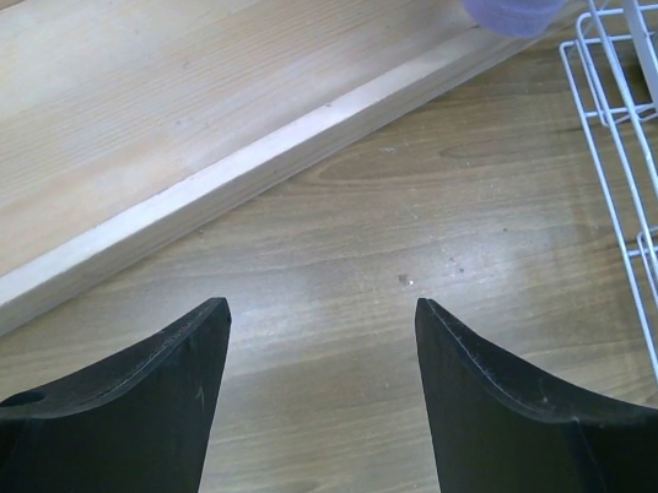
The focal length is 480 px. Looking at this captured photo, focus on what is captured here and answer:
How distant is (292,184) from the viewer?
35.7cm

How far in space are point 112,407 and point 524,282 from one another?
0.33 meters

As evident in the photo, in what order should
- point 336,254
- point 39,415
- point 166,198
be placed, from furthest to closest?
1. point 336,254
2. point 166,198
3. point 39,415

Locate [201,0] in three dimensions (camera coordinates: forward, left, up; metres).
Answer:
(0.379, 0.100, 0.193)

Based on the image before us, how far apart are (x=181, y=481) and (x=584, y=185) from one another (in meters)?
0.37

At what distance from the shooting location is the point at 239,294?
339 mm

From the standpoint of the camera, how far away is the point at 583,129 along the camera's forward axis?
368 millimetres

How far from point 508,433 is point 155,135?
0.34 meters

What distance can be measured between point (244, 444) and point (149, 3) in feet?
1.10

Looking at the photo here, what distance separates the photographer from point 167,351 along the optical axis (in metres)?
0.10

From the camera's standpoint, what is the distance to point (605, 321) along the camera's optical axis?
35.2 cm

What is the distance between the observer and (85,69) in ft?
1.19

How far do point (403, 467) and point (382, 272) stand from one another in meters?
0.13

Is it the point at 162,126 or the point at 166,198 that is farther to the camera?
the point at 162,126

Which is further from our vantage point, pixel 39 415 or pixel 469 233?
pixel 469 233

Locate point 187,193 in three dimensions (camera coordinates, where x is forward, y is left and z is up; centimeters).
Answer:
(29.7, 8.7, 3.3)

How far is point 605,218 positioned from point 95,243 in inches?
14.39

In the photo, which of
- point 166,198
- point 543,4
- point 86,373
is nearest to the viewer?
point 86,373

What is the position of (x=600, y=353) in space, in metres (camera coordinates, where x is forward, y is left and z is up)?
(0.347, -0.201, -0.079)

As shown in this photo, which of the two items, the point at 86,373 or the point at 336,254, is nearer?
the point at 86,373

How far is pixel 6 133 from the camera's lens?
34.8cm

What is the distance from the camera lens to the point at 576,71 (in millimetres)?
390

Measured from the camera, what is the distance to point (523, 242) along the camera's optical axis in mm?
360
